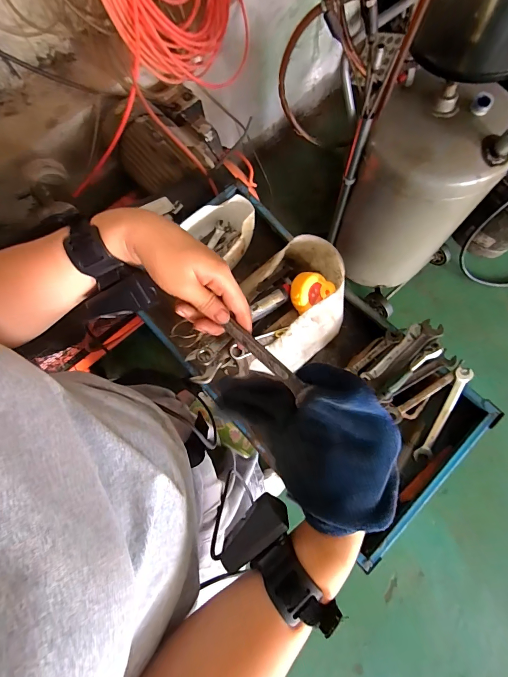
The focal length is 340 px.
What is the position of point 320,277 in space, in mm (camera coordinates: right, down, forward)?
(122, -114, 616)

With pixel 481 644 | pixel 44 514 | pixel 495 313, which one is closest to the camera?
pixel 44 514

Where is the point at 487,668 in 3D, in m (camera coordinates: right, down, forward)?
(0.701, 0.986, 1.045)

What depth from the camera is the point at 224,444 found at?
0.785 meters

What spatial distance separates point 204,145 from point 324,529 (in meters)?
0.920

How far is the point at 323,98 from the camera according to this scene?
5.313 ft

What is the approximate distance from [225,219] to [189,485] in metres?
0.565

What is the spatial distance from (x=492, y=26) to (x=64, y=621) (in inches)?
36.70

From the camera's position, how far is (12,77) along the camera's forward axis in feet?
2.968

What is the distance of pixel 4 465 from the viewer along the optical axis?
17.8cm

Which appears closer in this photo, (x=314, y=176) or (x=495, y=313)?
(x=495, y=313)

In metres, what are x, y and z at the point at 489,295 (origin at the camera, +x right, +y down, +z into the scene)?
(0.943, -0.175, 1.343)

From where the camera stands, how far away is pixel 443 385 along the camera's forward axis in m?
0.605

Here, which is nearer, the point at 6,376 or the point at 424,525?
the point at 6,376

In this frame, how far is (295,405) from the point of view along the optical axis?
32.4 centimetres

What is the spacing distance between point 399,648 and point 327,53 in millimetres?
2287

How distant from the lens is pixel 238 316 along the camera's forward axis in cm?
32.0

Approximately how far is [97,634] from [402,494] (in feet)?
1.846

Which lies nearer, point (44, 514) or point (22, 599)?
point (22, 599)

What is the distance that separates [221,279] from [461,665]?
4.842ft

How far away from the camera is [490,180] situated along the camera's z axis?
0.751 m

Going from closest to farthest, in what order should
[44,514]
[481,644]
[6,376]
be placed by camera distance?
1. [44,514]
2. [6,376]
3. [481,644]

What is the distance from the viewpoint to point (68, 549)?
0.599 ft
